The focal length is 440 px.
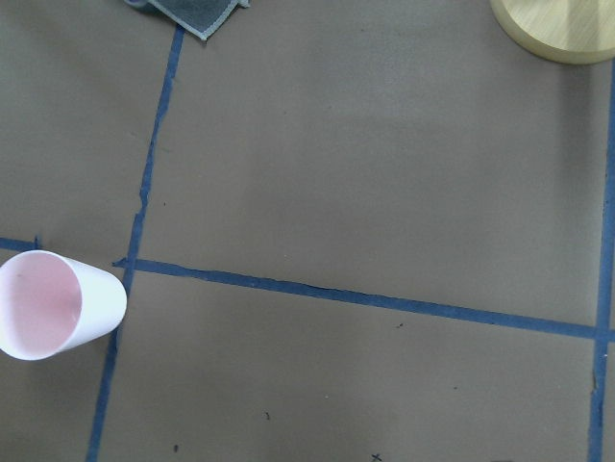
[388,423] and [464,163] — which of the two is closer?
[388,423]

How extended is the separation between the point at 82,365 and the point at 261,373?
0.159 m

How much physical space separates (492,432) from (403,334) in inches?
3.98

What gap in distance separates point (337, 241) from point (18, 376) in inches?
12.04

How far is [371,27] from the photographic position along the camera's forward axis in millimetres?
408

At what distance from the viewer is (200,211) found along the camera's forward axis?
1.305ft

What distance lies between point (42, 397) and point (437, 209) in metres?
0.379

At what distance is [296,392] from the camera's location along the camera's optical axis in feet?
1.207

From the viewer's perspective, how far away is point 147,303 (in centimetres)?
39.0

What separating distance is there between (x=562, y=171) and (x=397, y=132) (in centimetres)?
14.2

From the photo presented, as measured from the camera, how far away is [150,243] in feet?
1.305

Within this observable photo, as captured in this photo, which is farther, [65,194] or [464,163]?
[65,194]

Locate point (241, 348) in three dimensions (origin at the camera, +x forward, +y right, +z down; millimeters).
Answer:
(377, -57, 101)

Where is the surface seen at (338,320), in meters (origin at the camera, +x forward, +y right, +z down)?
(0.373, 0.025, 0.076)

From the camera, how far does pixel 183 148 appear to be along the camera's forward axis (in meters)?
0.408

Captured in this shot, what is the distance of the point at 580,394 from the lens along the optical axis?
1.143ft

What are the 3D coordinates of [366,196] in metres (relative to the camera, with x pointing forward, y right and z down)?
(0.386, 0.050, -0.028)

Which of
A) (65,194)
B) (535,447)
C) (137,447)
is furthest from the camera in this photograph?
(65,194)

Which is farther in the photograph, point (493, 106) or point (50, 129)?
point (50, 129)

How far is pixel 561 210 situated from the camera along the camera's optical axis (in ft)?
1.212

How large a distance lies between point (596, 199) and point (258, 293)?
0.294 m

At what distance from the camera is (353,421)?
1.184ft

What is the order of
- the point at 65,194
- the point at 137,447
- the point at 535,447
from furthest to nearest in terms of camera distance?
the point at 65,194
the point at 137,447
the point at 535,447
